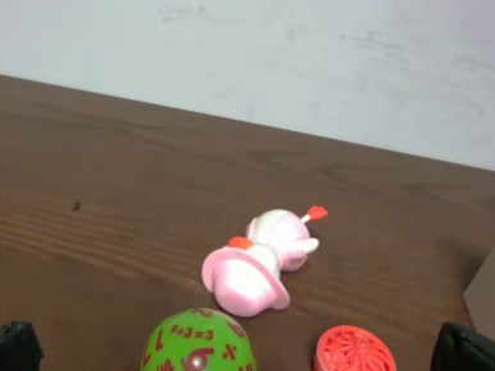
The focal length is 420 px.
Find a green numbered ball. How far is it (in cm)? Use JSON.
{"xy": [198, 363], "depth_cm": 20.7}
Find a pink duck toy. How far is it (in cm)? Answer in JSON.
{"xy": [244, 265], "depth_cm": 29.5}
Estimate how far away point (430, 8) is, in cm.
50.4
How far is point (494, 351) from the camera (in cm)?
7.6
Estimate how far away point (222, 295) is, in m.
0.297
